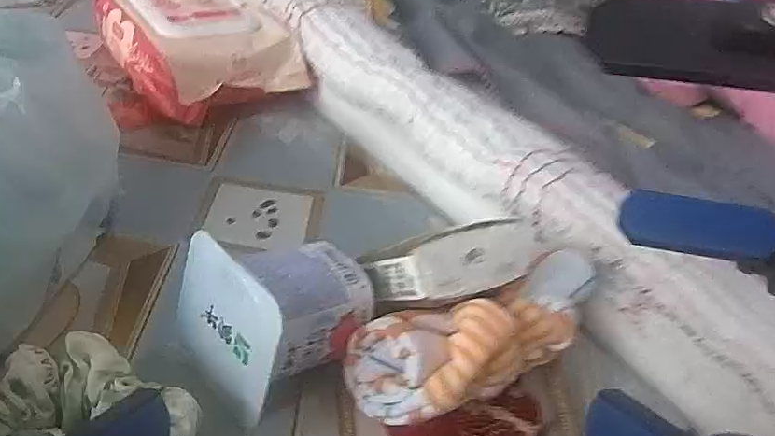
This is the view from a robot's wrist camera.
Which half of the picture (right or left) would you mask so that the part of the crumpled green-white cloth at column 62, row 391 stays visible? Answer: right
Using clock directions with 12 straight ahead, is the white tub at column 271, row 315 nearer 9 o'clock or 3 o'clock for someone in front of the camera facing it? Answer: 3 o'clock
